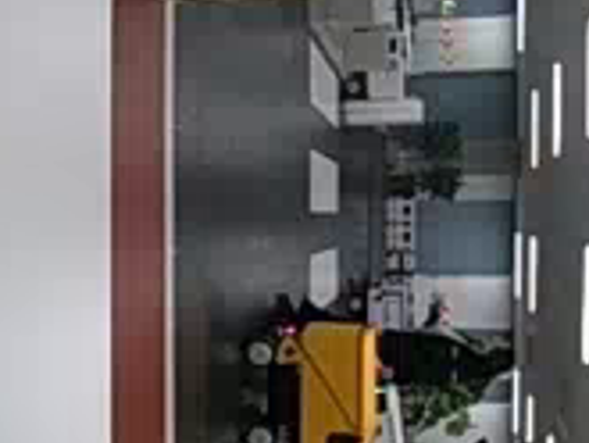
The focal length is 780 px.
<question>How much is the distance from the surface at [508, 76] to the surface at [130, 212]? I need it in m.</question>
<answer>9.29</answer>
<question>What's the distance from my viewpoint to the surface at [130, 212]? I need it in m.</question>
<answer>2.76</answer>
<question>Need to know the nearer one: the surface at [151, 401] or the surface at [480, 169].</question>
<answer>surface at [151, 401]</answer>
